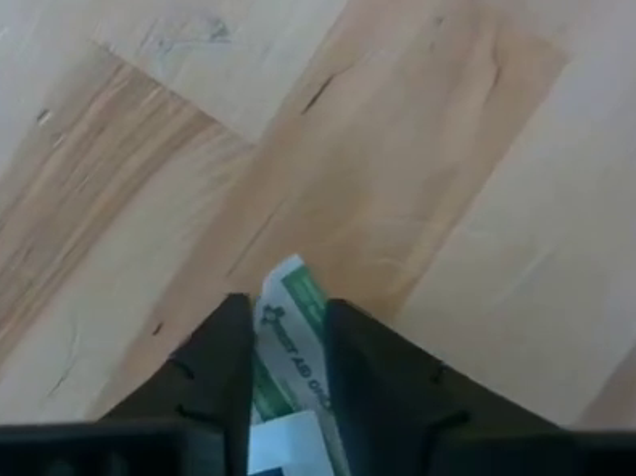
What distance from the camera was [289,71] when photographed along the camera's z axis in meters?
0.10

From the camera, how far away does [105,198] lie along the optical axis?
105 millimetres

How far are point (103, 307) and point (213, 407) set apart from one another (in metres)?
0.06

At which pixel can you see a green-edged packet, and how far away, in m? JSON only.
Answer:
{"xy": [282, 322], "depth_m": 0.107}

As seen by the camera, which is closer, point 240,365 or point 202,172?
point 240,365

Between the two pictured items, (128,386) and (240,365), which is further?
(128,386)

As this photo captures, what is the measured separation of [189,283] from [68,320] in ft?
0.09

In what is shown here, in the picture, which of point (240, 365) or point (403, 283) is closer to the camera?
point (240, 365)

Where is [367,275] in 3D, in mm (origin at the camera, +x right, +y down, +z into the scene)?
(10, 8, 109)

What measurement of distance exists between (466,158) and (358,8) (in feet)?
0.12

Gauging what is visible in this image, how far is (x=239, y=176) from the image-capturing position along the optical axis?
10.6 centimetres

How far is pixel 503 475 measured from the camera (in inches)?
1.88

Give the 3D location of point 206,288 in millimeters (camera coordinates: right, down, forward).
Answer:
(-24, 11, 108)

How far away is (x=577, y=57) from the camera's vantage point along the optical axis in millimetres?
106

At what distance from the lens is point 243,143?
105 mm

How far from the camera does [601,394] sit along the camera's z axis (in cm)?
11.3

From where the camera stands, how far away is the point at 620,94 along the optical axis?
107 mm

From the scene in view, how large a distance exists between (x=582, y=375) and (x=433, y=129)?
0.06 meters
